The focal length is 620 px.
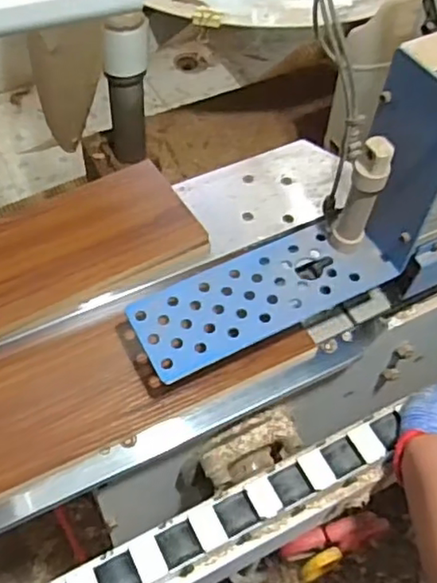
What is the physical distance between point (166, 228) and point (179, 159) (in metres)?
0.61

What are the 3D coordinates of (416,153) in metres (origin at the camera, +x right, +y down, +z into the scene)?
(0.147, -0.103, 0.464)

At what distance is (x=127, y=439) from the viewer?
0.51 m

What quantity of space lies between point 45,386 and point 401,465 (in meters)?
0.30

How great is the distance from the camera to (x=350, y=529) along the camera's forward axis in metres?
0.60

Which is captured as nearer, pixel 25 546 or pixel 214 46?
pixel 25 546

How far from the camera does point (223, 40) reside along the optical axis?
2.56 m

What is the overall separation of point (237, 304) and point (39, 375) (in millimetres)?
184

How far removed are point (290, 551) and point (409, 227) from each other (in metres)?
0.33

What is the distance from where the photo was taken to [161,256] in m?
0.58

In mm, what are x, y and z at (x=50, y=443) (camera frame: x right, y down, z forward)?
(-139, 125, 507)

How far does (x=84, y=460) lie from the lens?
50.7cm

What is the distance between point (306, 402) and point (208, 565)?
22.3 centimetres

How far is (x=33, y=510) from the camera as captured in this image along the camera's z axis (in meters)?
0.49

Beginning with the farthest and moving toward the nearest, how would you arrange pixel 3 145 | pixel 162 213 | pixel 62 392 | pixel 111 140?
pixel 3 145 > pixel 111 140 > pixel 162 213 > pixel 62 392

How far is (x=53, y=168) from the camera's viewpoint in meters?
2.00

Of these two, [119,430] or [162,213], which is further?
[162,213]

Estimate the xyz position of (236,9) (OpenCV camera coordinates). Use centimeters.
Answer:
(2.7, -41.7, 89.8)

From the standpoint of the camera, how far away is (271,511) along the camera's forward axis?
0.49 m

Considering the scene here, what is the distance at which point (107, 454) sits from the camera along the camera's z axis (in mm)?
509

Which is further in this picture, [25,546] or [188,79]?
[188,79]

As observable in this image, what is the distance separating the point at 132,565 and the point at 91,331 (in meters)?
0.20

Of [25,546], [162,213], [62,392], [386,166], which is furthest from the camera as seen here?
[25,546]
